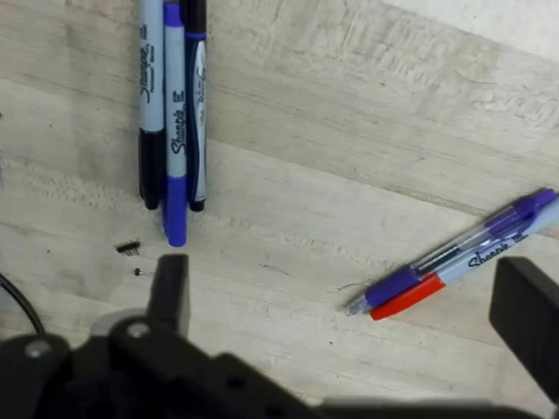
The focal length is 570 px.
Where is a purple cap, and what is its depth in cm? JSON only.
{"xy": [176, 210], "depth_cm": 31.5}
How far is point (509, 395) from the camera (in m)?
0.42
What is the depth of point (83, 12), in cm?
26.6
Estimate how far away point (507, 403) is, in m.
0.42
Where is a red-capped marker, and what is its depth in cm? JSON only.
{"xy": [468, 259], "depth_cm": 33.2}
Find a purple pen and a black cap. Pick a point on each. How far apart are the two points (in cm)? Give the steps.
Purple pen: pixel (430, 259), depth ≈ 34.2 cm
Black cap: pixel (152, 167), depth ≈ 29.9 cm
Gap in the image plane ≈ 17.0 cm
Depth gap = 34.2 − 29.9 = 4.3 cm
Distance = √(gap in the image plane² + depth gap²) = √(17.0² + 4.3²) = 17.5 cm
